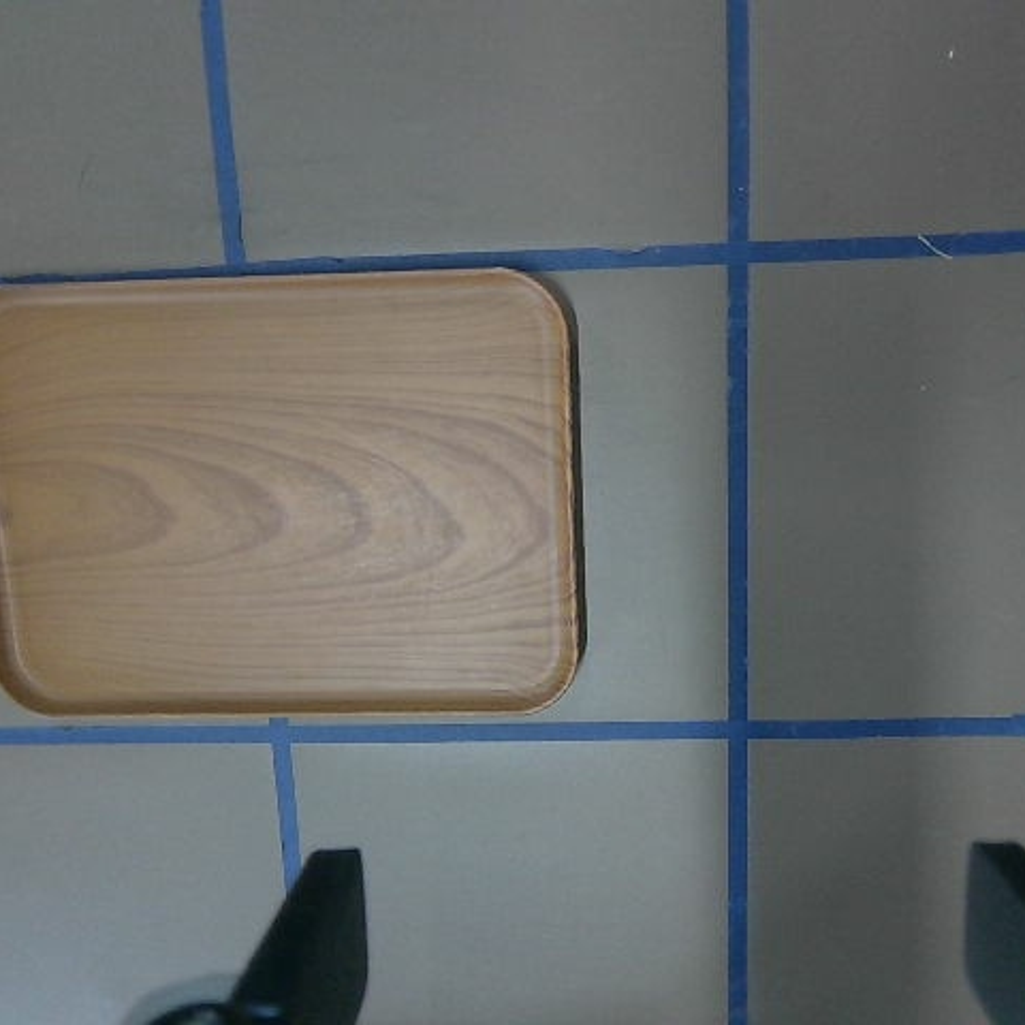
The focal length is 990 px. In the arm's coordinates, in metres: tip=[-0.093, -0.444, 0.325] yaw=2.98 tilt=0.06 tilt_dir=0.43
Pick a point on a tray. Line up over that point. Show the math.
Tray: at (265, 496)
Going straight down, the gripper lands at: (646, 530)
Offset right in the image ≈ -0.193 m
Offset up in the image ≈ 0.019 m
Image right, in the arm's axes = (cos(yaw), sin(yaw)) = (cos(2.98), sin(2.98)) = (-0.987, 0.161)
Image up, in the arm's axes = (-sin(yaw), cos(yaw)) = (-0.161, -0.987)
Move = offset right × image right + offset up × image up = -0.193 × (-0.987, 0.161) + 0.019 × (-0.161, -0.987) = (0.187, -0.050) m
Goal = tip + move = (-0.093, -0.444) + (0.187, -0.050) = (0.094, -0.494) m
Length of the move = √(0.187² + (-0.050)²) = 0.194 m
Already lined up (within 0.02 m)? 0.194 ≥ 0.02, so no
